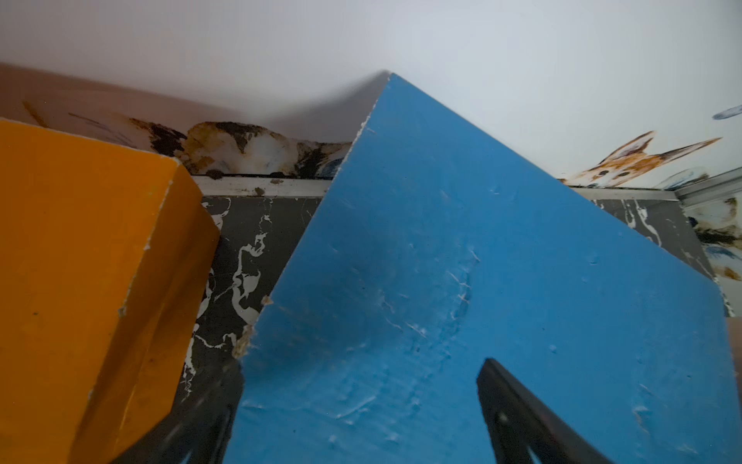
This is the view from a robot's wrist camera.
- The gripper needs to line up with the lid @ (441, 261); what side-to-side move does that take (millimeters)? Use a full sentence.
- Measured left/right from the fingertips, the lid @ (441, 261) sits 45 millimeters right.
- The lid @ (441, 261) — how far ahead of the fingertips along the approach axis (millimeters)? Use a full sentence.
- For the fingertips to be even with the lid @ (441, 261), the arm must advance 63 millimeters.
